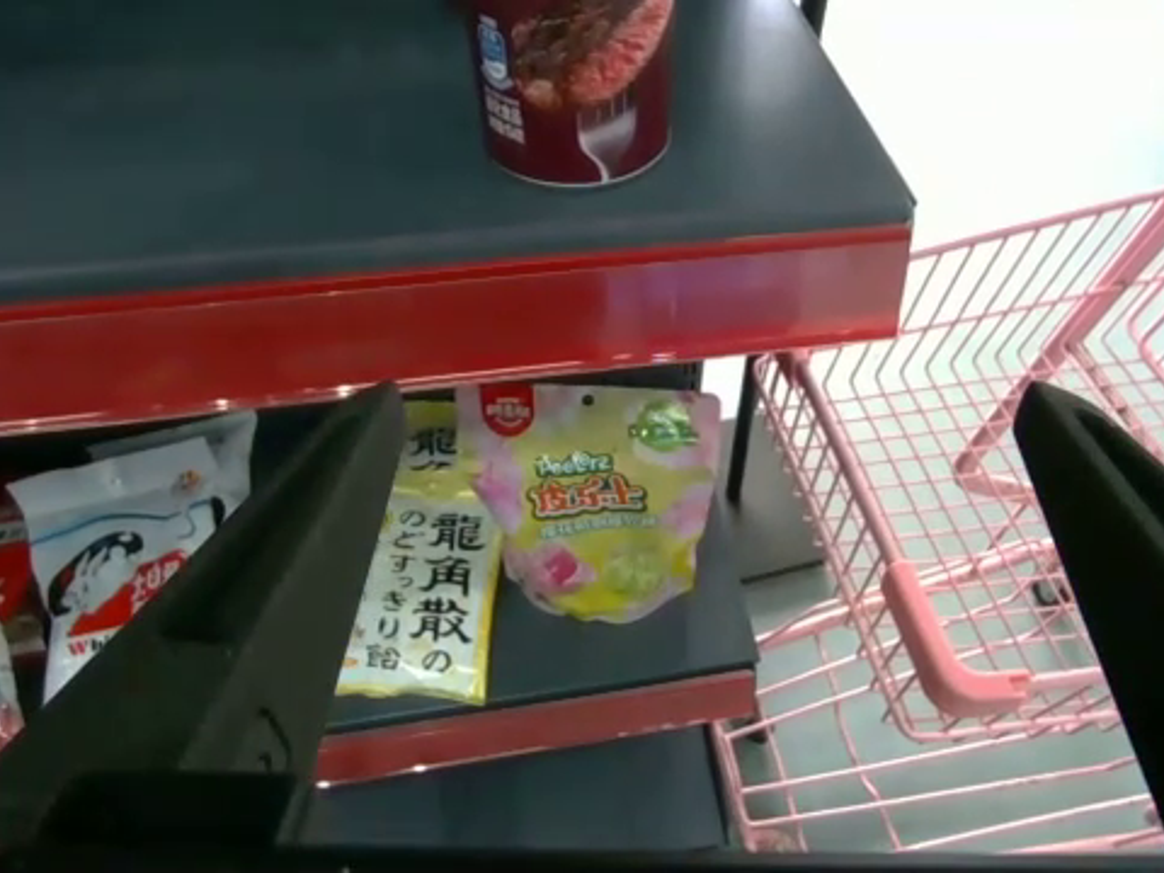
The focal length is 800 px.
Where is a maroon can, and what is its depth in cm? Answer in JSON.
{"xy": [568, 52], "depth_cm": 24.1}
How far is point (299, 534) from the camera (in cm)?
8.9
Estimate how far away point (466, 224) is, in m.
0.262
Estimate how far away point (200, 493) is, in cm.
62.2
